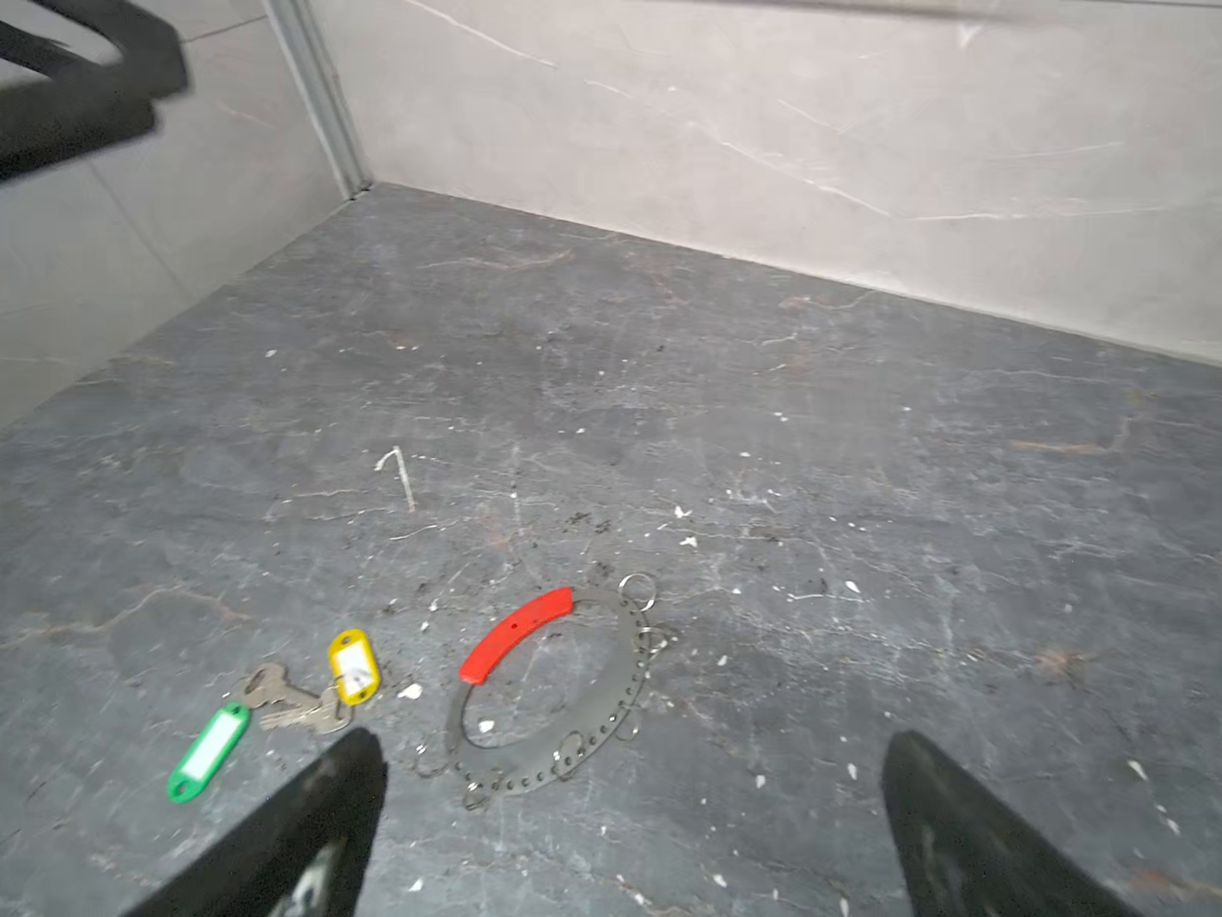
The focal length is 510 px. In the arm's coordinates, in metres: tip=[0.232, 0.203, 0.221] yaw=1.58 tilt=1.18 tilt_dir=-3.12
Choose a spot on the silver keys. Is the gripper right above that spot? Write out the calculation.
Silver keys: at (282, 692)
Spot straight below the gripper: (642, 868)
Gap right in the image ≈ -0.216 m
Gap up in the image ≈ 0.083 m
Image right, in the arm's axes = (cos(yaw), sin(yaw)) = (cos(1.58), sin(1.58)) = (-0.009, 1.000)
Image up, in the arm's axes = (-sin(yaw), cos(yaw)) = (-1.000, -0.009)
Move = gap right × image right + gap up × image up = -0.216 × (-0.009, 1.000) + 0.083 × (-1.000, -0.009) = (-0.081, -0.217) m
New position = tip + move = (0.232, 0.203) + (-0.081, -0.217) = (0.151, -0.014) m
Length of the move = √((-0.081)² + (-0.217)²) = 0.232 m
Lined up (within 0.02 m)? 0.232 ≥ 0.02, so no
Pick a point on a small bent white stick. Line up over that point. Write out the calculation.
Small bent white stick: at (403, 477)
Spot straight below the gripper: (642, 868)
Gap right in the image ≈ -0.186 m
Gap up in the image ≈ 0.238 m
Image right, in the arm's axes = (cos(yaw), sin(yaw)) = (cos(1.58), sin(1.58)) = (-0.009, 1.000)
Image up, in the arm's axes = (-sin(yaw), cos(yaw)) = (-1.000, -0.009)
Move = gap right × image right + gap up × image up = -0.186 × (-0.009, 1.000) + 0.238 × (-1.000, -0.009) = (-0.236, -0.188) m
New position = tip + move = (0.232, 0.203) + (-0.236, -0.188) = (-0.004, 0.015) m
Length of the move = √((-0.236)² + (-0.188)²) = 0.302 m
Lined up already (within 0.02 m)? 0.302 ≥ 0.02, so no
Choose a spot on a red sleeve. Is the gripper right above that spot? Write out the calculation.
Red sleeve: at (518, 636)
Spot straight below the gripper: (642, 868)
Gap right in the image ≈ -0.077 m
Gap up in the image ≈ 0.114 m
Image right, in the arm's axes = (cos(yaw), sin(yaw)) = (cos(1.58), sin(1.58)) = (-0.009, 1.000)
Image up, in the arm's axes = (-sin(yaw), cos(yaw)) = (-1.000, -0.009)
Move = gap right × image right + gap up × image up = -0.077 × (-0.009, 1.000) + 0.114 × (-1.000, -0.009) = (-0.113, -0.078) m
New position = tip + move = (0.232, 0.203) + (-0.113, -0.078) = (0.119, 0.125) m
Length of the move = √((-0.113)² + (-0.078)²) = 0.137 m
Lined up (within 0.02 m)? 0.137 ≥ 0.02, so no
